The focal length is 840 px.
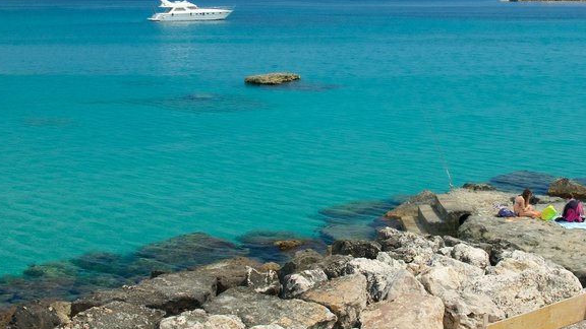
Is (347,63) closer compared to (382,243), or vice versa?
(382,243)

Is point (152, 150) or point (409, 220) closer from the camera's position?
point (409, 220)

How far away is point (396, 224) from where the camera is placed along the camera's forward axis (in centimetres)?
2085

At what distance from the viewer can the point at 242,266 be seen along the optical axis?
16618 millimetres

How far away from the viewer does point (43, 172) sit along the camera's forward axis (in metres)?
26.4

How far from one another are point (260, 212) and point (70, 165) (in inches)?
332

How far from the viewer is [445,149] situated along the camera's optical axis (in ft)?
96.8

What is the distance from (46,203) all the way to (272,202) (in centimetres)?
602

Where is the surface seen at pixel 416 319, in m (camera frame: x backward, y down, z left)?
(-11.91, 2.20, -1.76)

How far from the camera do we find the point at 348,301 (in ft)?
41.5

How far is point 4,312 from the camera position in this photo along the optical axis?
51.4ft

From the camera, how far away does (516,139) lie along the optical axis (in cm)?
3099

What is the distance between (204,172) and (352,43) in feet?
167

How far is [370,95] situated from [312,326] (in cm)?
3154

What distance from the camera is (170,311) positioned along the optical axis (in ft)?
43.6

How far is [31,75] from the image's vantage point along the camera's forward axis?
51406mm

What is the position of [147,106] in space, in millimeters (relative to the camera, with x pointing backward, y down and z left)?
(-39470, -2735, 6762)

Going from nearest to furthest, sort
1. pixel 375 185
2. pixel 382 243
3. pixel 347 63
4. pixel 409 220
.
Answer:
pixel 382 243
pixel 409 220
pixel 375 185
pixel 347 63

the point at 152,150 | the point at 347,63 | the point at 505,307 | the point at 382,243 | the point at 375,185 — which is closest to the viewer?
the point at 505,307

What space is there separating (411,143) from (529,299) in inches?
695

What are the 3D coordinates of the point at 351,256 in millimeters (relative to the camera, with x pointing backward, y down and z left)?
(-15562, 1700, -1089)

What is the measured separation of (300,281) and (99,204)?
36.0 ft
